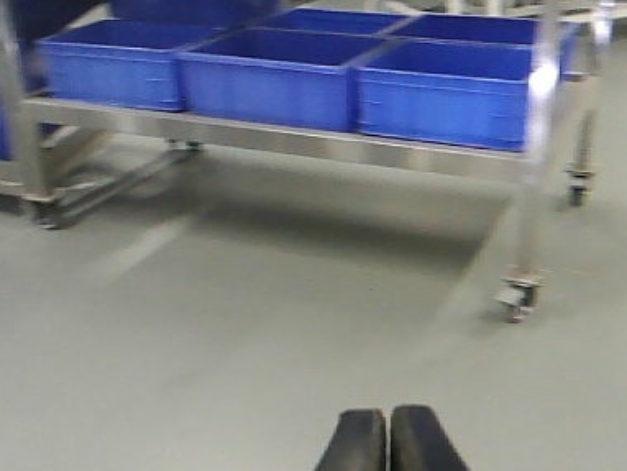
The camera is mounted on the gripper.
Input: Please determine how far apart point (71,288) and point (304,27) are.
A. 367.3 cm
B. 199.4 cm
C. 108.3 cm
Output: C. 108.3 cm
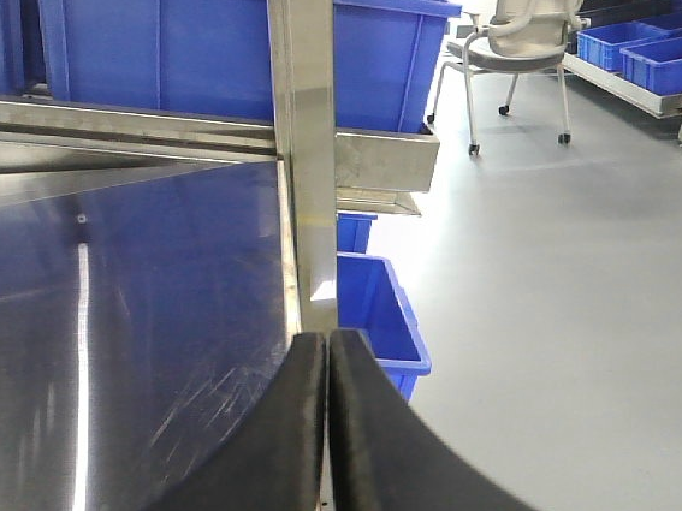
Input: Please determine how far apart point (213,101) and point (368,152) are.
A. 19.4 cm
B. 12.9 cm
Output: A. 19.4 cm
